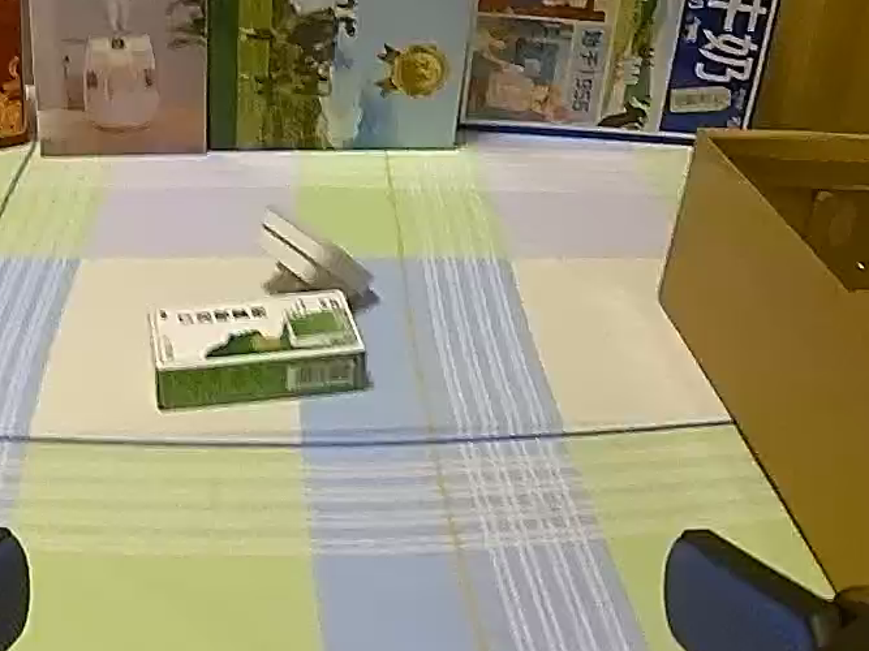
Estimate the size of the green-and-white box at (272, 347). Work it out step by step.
True size ≈ 11.1 cm
Edge pixels: (155, 360), (359, 338)
Size in the image = sqrt((359 - 155)^2 + (360 - 338)^2) = 205 px
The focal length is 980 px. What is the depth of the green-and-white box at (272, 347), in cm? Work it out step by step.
Distance from the camera = focal length * true size / size in the image = 980 * 11.1 / 205 = 53.1 cm
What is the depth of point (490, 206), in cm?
71.9
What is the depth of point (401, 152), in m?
0.777
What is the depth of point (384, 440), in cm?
51.2
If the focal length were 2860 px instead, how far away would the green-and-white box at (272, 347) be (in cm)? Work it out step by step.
Distance from the camera = focal length * true size / size in the image = 2860 * 11.1 / 205 = 154.9 cm
